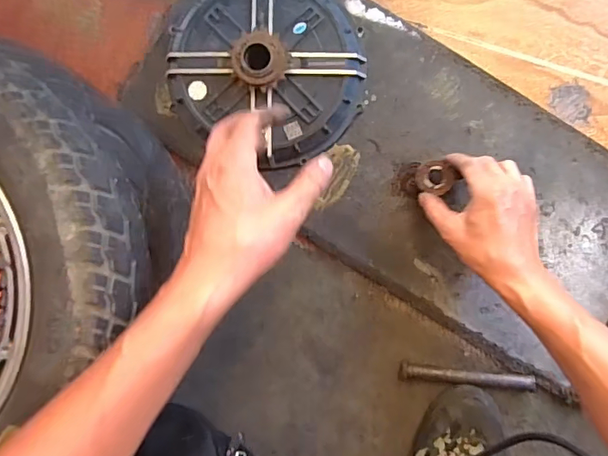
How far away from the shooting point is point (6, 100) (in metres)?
0.33

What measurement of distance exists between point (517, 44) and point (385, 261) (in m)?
0.32

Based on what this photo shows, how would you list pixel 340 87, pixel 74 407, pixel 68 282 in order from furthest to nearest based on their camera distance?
pixel 340 87 > pixel 68 282 > pixel 74 407

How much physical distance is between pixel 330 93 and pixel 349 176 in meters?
0.09

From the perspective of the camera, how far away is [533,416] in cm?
52.7

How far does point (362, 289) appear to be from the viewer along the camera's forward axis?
0.55 meters

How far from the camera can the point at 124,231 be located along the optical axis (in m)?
0.35

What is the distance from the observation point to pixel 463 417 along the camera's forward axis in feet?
1.66

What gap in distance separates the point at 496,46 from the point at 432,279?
11.87 inches

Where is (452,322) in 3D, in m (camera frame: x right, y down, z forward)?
(0.168, 0.104, 0.535)

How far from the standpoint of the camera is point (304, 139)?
0.51 m

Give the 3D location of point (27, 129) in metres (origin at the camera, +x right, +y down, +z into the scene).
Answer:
(-0.174, -0.065, 0.330)

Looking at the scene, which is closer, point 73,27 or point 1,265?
point 1,265

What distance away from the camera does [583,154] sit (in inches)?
19.59

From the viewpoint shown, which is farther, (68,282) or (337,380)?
(337,380)

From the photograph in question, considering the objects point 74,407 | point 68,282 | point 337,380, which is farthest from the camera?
point 337,380

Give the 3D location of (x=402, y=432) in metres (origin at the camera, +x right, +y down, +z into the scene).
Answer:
(0.114, 0.228, 0.558)

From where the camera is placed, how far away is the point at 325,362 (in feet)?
1.84

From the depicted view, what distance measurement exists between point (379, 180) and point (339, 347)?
0.19m

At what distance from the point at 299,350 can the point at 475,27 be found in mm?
442

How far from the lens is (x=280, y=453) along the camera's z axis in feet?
1.92

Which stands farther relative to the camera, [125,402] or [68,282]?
[68,282]

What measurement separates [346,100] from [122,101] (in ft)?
0.81
